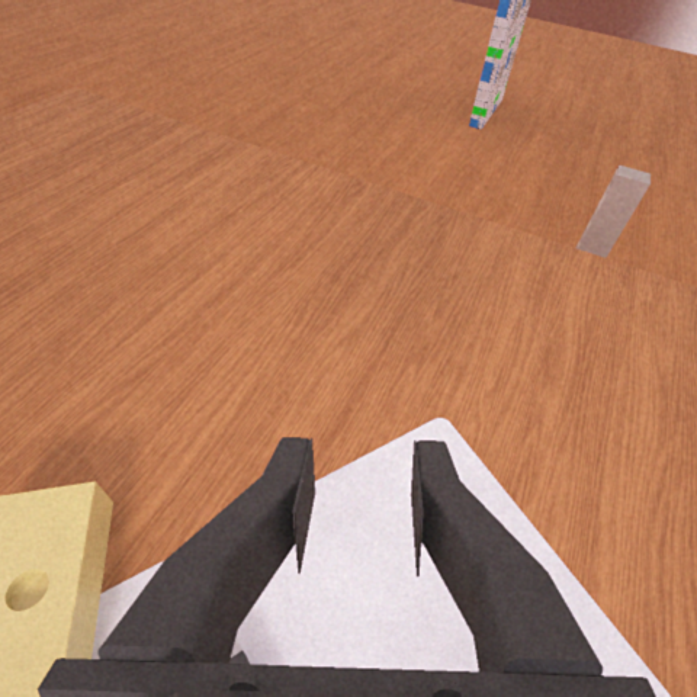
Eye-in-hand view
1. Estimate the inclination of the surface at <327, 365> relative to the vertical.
90 deg
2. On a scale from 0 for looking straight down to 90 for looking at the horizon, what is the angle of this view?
40 deg
